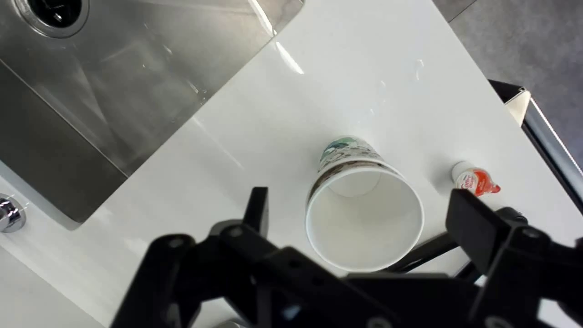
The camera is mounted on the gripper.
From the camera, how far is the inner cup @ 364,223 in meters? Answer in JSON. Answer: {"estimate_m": 0.317}
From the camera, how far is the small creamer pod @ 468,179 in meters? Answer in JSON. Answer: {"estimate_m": 0.346}
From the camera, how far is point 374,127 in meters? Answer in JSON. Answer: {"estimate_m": 0.365}
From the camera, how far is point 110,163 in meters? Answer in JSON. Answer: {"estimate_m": 0.587}
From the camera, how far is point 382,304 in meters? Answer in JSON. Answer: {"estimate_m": 0.081}
